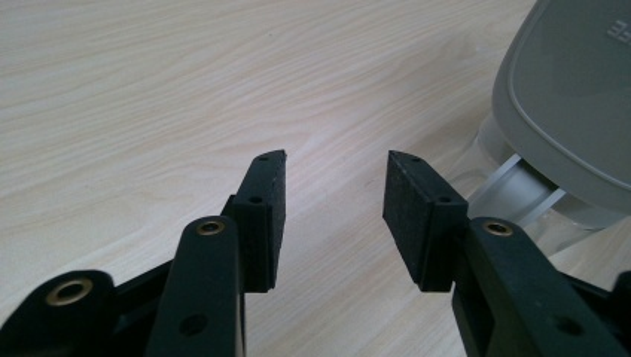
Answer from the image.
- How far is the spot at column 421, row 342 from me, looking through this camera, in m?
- About 0.170 m
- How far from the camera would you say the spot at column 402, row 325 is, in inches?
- About 6.8 in
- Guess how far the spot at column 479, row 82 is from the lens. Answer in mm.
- About 315 mm
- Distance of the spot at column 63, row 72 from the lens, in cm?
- About 24.9 cm
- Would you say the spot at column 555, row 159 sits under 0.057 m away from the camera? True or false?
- False
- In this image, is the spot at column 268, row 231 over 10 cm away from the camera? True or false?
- False
